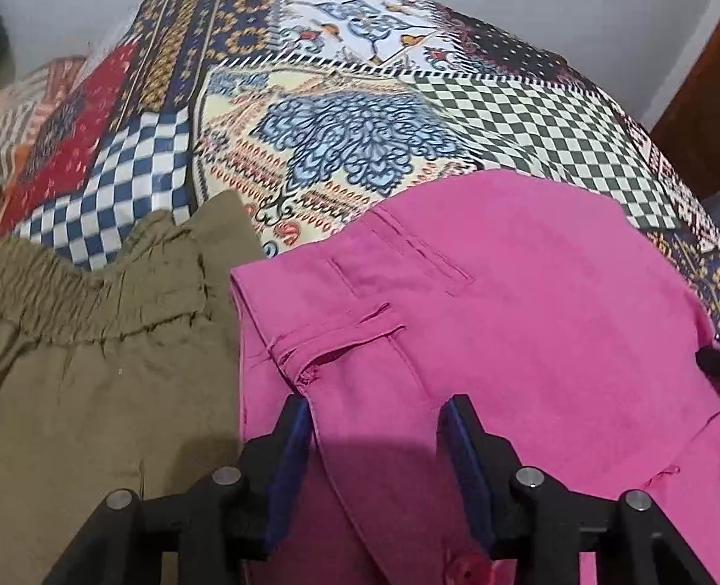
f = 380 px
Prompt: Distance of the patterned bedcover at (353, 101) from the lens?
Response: ~23.2 centimetres.

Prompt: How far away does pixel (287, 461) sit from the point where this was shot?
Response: ~9.1 centimetres.

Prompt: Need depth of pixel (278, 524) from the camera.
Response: ~7.4 centimetres.

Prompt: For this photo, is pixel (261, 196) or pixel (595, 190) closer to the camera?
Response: Pixel (261, 196).

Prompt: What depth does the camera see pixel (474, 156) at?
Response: ~20.8 centimetres.

